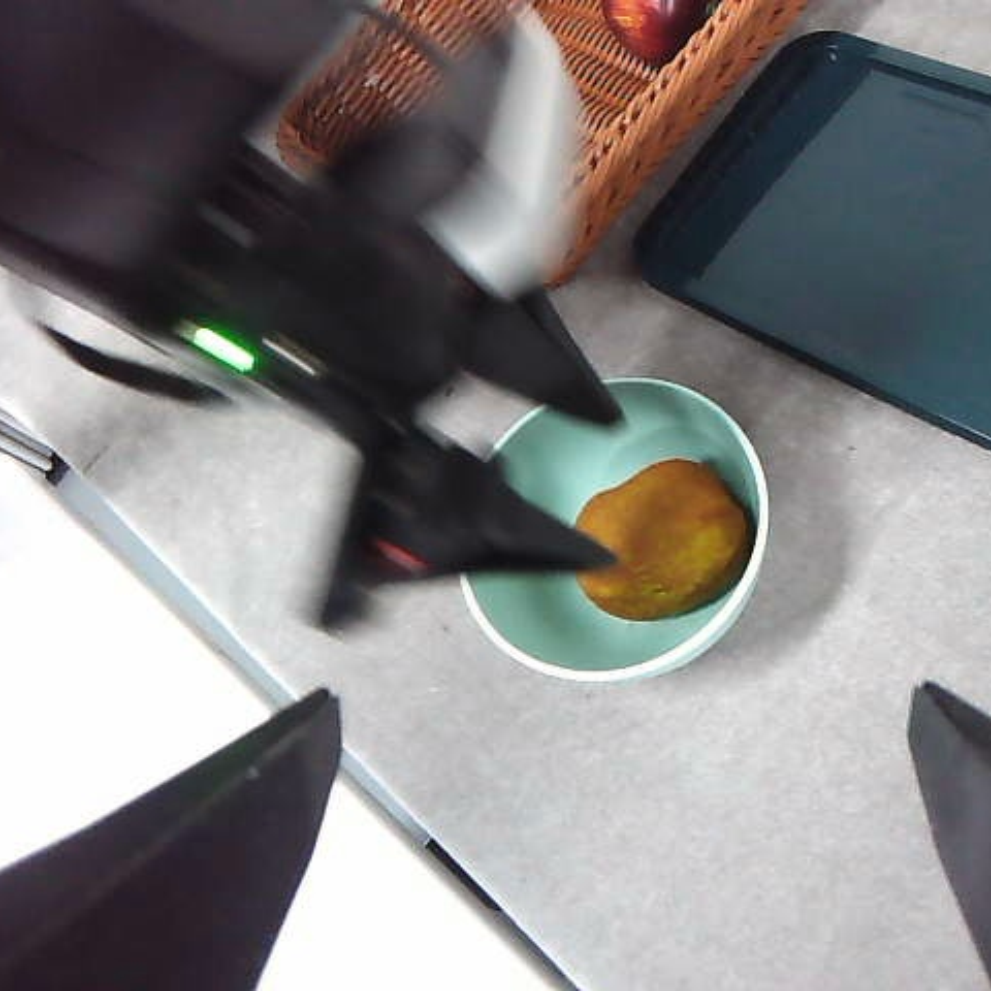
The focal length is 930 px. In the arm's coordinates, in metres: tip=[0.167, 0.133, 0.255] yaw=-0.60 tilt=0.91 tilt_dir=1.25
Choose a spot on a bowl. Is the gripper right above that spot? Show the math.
Bowl: at (560, 459)
Spot straight below the gripper: (846, 892)
Gap right in the picture: about -0.098 m
Gap up in the picture: about 0.167 m
Picture right, in the arm's axes = (cos(yaw), sin(yaw)) = (cos(-0.60), sin(-0.60)) = (0.825, -0.565)
Picture up, in the arm's axes = (-sin(yaw), cos(yaw)) = (0.565, 0.825)
Move = gap right * picture right + gap up * picture up = -0.098 * (0.825, -0.565) + 0.167 * (0.565, 0.825) = (0.014, 0.193) m
Target = tip + move = (0.167, 0.133) + (0.014, 0.193) = (0.181, 0.326) m
Distance to move = sqrt(0.014^2 + 0.193^2) = 0.194 m
Lined up (within 0.02 m)? 0.194 >= 0.02, so no
